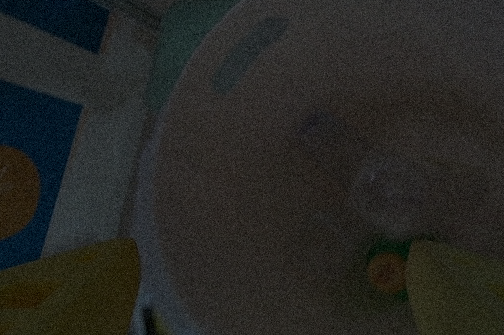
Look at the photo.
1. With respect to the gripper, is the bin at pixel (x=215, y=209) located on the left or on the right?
left
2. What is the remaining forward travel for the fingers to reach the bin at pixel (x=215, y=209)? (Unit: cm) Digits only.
18.8
